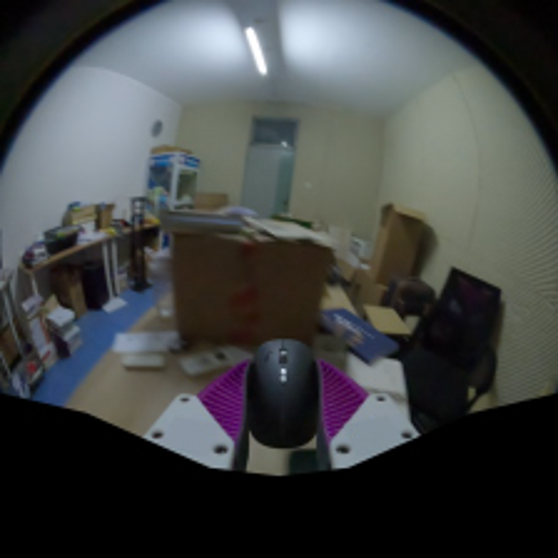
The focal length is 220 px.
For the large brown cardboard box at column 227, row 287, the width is 15.2 in.
